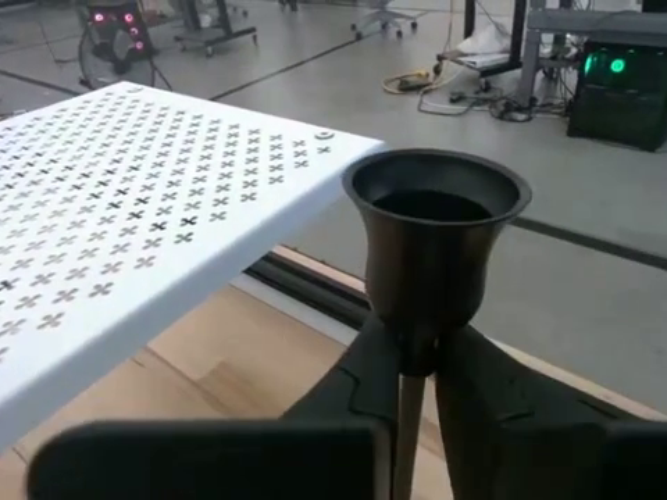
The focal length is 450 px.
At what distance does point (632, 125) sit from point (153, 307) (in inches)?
101.72

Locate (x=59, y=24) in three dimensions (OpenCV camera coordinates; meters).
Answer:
(-2.483, -2.054, 4.348)

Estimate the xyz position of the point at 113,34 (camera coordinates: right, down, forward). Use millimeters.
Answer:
(-1559, -1539, 3369)

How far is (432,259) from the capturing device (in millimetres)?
80

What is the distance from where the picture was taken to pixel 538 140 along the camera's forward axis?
234.2 cm

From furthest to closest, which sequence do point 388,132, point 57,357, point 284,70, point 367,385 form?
point 284,70 > point 388,132 > point 57,357 > point 367,385

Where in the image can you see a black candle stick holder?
[434,221]

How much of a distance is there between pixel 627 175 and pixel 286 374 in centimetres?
220.4

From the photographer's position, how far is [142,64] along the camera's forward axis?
3.49 meters

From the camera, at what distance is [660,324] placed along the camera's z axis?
130.5 cm

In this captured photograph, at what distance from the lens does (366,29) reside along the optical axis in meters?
4.47

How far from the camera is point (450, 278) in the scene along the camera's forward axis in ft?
0.27

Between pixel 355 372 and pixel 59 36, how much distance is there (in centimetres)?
520.5

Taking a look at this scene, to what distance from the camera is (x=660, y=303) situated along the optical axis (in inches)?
53.89

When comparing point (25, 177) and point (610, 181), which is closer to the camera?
point (25, 177)

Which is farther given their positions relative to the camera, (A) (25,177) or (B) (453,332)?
(A) (25,177)

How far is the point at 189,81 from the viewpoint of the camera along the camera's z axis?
3.80 meters

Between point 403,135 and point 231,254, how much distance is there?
8.331 ft
